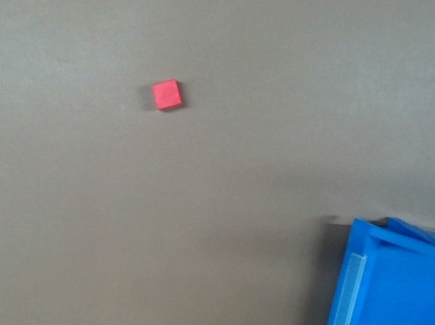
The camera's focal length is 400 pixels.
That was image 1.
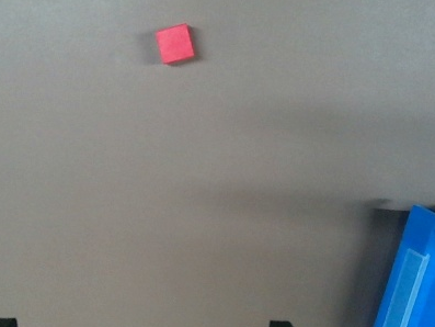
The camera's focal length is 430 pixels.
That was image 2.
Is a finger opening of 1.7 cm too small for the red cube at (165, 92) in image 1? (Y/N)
Y

